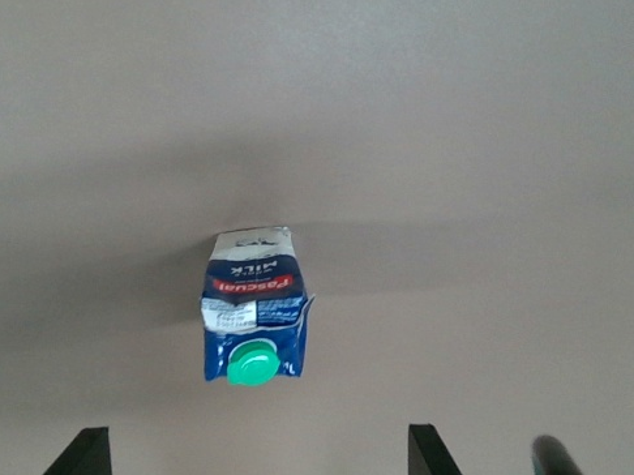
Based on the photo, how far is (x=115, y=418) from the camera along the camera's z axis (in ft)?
1.857

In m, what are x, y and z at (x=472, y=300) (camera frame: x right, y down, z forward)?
(0.170, 0.069, 0.557)

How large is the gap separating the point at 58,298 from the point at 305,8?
38.3cm

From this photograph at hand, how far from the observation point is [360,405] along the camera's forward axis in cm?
58.6

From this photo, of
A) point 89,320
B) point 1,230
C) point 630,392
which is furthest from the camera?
point 630,392

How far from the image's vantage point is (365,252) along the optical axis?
53.1 centimetres

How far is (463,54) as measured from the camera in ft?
1.580

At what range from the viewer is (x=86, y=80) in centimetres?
46.0

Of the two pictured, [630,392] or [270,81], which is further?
[630,392]

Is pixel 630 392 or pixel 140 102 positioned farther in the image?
pixel 630 392

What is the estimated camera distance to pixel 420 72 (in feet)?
1.585

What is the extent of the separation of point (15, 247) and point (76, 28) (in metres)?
0.225

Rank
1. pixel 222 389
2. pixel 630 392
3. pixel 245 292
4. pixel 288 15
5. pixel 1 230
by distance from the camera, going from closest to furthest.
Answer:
pixel 245 292 < pixel 288 15 < pixel 1 230 < pixel 222 389 < pixel 630 392

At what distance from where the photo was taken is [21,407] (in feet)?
1.811

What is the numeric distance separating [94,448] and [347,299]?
16.64 inches

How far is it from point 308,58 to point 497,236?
0.266 m

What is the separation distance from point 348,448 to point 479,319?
21.9 centimetres

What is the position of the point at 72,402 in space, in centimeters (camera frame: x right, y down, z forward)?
(-27.9, 18.8, 55.6)

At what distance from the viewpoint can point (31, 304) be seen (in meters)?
0.518

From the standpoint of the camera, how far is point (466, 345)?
1.879 feet

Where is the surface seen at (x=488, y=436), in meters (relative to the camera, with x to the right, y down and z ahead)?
(0.207, 0.241, 0.613)

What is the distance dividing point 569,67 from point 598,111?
54mm

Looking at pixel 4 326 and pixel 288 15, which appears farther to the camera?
pixel 4 326
